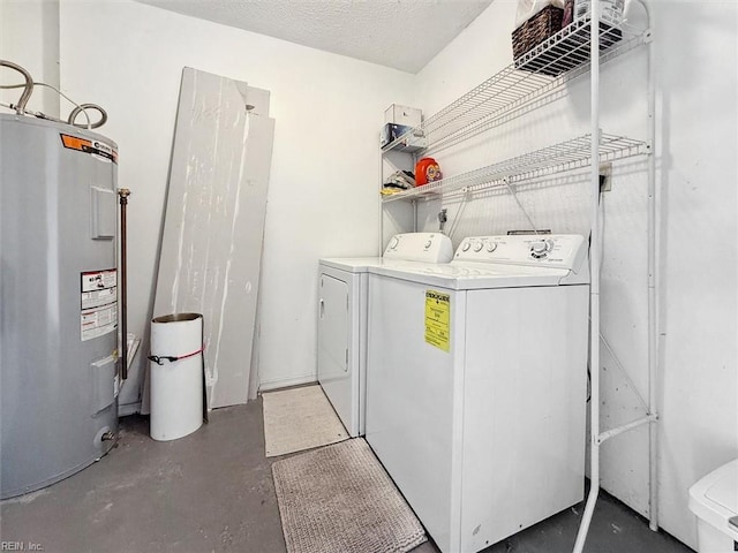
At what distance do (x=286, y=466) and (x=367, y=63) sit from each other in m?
2.89

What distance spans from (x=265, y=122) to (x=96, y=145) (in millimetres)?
1030

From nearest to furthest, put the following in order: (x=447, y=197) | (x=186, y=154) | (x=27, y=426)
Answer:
(x=27, y=426)
(x=186, y=154)
(x=447, y=197)

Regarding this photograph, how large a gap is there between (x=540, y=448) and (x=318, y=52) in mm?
2868

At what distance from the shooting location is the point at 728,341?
1.04m

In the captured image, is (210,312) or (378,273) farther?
(210,312)

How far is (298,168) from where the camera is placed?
8.00ft

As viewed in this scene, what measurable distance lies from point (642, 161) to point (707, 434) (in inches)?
39.1

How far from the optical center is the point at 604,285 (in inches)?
54.7

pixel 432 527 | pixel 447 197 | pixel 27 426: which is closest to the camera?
pixel 432 527

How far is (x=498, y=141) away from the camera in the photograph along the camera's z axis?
1937 millimetres

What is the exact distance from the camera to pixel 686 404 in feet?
3.73

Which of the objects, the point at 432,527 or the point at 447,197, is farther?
the point at 447,197

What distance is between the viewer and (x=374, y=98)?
2.66m

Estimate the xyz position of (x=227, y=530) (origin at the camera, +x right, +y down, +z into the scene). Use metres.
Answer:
(-0.52, 0.94, 1.19)

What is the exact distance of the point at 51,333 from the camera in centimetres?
138

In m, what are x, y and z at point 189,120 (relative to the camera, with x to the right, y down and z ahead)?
(-1.15, -1.01, 2.07)

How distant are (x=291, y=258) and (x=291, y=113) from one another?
1.08 m

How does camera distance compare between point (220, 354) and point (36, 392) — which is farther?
point (220, 354)

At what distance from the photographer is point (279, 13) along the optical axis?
6.81 ft

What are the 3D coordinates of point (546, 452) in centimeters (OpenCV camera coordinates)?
(66, 66, 120)

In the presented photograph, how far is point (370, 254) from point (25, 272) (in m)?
2.00

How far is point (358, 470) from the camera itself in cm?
151
